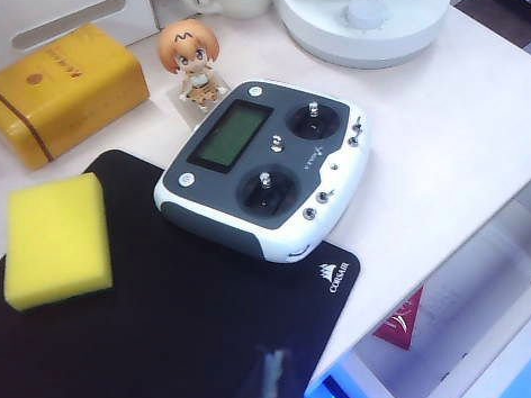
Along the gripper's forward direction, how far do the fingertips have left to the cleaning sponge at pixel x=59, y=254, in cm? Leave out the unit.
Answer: 24.3
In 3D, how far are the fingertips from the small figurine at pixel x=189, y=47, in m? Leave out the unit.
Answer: 0.414
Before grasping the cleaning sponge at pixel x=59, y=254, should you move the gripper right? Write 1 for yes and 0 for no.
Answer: 0
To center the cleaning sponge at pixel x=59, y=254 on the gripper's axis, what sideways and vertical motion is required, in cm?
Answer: left by 19.7, down by 18.0
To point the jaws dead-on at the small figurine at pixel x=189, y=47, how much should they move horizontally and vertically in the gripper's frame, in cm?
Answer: left by 11.7, down by 6.2
